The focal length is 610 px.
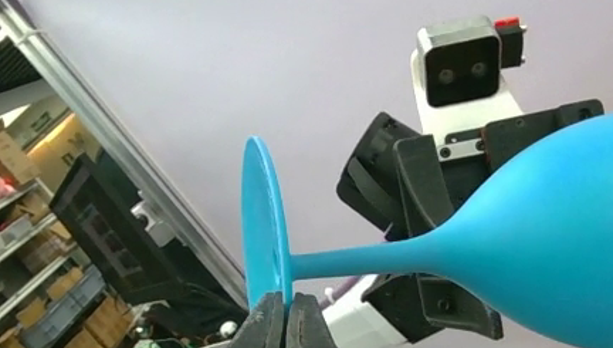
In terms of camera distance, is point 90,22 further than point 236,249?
No

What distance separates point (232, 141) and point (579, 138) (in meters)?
0.672

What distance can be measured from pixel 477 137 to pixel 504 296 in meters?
0.182

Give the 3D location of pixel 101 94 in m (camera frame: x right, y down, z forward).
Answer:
(-0.276, -0.105, 0.837)

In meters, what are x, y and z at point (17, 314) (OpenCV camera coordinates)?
(-2.023, 0.988, 4.214)

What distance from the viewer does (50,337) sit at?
4.184 m

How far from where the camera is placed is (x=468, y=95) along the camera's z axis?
1.147ft

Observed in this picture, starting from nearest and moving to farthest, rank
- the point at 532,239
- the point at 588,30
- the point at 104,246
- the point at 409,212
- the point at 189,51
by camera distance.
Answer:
the point at 532,239
the point at 409,212
the point at 588,30
the point at 189,51
the point at 104,246

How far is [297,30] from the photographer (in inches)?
30.12

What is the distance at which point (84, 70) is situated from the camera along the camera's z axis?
83.0 cm

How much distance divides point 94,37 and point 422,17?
420mm

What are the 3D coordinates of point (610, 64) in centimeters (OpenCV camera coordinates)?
(35.6, -12.7, 71.7)

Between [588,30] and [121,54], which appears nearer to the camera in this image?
[588,30]

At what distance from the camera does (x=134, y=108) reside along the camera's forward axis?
32.92 inches

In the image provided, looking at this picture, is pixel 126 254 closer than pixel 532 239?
No

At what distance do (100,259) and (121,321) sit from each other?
405.4 centimetres

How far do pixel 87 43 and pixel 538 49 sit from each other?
567 millimetres

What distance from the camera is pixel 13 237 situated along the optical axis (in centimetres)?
446.7

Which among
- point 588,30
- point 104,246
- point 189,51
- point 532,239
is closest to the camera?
point 532,239

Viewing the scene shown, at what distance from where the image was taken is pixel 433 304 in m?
0.325

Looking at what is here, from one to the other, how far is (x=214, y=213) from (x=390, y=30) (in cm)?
34.7

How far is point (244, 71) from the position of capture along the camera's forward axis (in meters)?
0.794

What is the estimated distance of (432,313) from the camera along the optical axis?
32.4cm
